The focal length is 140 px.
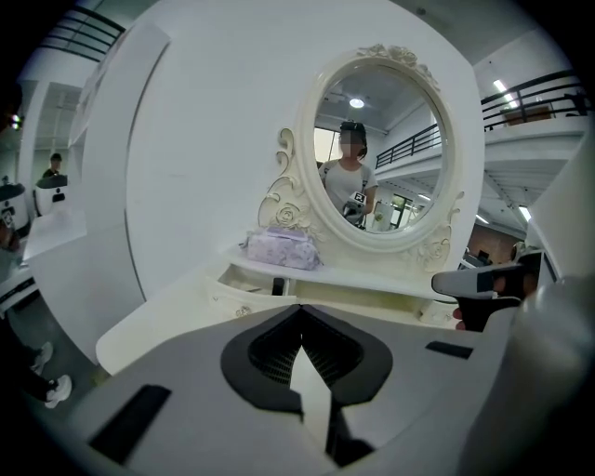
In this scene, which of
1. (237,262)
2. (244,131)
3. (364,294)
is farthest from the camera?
(364,294)

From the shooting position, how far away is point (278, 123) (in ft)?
1.029

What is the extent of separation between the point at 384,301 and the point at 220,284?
1.476 feet

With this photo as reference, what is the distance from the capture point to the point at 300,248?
0.945ft

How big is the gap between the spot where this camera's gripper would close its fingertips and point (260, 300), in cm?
15.0

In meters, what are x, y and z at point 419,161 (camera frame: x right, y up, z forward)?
(3.678, 2.325, 3.174)

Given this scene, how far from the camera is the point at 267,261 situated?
29.6cm

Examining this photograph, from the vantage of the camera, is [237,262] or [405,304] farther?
[405,304]

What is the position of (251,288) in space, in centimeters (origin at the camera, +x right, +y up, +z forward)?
(-11.2, -12.2, 31.5)

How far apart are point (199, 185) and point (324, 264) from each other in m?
0.462

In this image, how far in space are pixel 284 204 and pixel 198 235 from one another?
339 millimetres

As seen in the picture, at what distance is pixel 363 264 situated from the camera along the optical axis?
1.309 ft

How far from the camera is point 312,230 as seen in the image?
388 millimetres

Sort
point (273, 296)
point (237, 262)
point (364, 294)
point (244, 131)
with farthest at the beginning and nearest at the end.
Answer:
point (364, 294) → point (244, 131) → point (237, 262) → point (273, 296)

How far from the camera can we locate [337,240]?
0.389m

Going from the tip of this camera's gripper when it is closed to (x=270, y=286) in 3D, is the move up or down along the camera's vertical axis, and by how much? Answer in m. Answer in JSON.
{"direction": "down", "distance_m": 0.064}

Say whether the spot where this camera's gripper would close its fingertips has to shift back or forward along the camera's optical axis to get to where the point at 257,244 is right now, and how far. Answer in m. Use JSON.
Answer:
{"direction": "forward", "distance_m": 0.174}

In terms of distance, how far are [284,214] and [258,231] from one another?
9.0 cm

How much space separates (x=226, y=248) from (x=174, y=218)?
0.857 feet

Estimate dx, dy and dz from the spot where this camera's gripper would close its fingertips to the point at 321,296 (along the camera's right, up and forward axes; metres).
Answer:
(0.054, -0.108, 0.259)

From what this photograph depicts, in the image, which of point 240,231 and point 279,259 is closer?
point 279,259

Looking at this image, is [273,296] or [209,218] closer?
[273,296]

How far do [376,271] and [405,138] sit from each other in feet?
19.783

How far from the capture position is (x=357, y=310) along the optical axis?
336 mm

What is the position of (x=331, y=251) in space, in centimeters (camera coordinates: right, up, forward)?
(9.5, -4.1, 40.2)

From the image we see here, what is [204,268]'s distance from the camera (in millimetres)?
369

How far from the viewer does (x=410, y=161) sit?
353.2 cm
